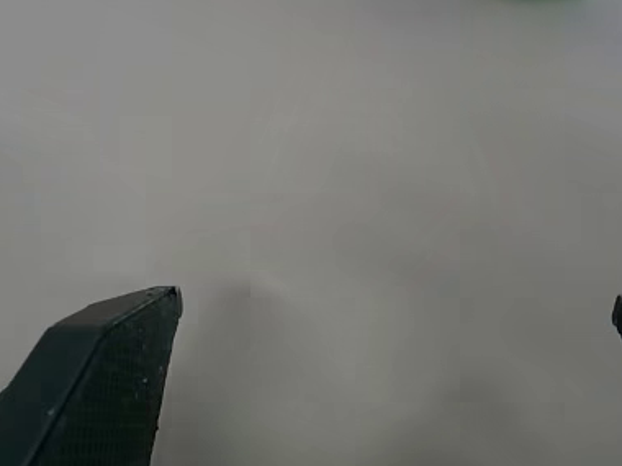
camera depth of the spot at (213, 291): 11.9 centimeters.
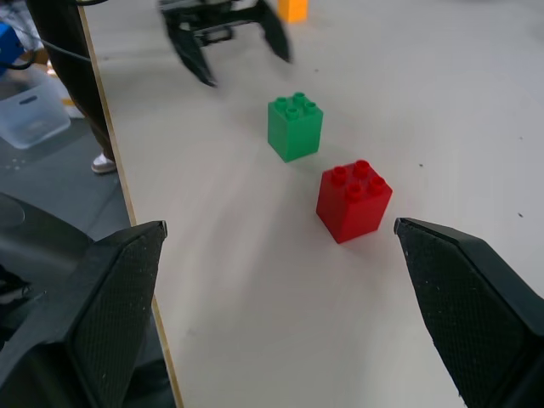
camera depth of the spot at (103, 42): 40.9 centimeters.
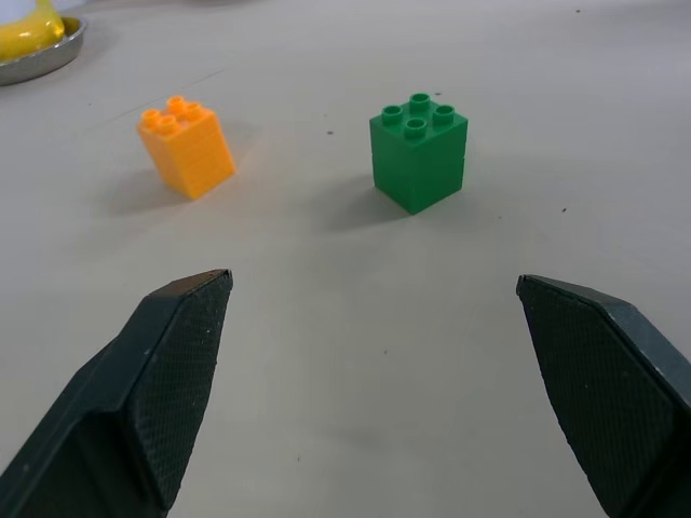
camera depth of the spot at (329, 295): 17.7 centimeters.
